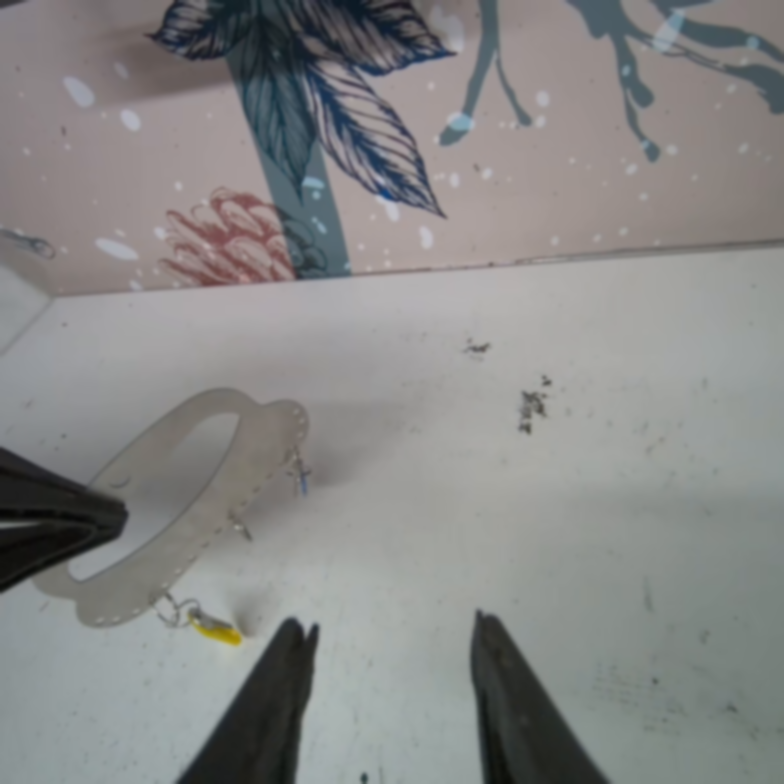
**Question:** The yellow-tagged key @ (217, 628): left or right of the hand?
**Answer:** The yellow-tagged key @ (217, 628)? left.

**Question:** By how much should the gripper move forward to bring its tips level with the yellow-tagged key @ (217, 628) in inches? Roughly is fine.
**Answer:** The yellow-tagged key @ (217, 628): 6 inches.

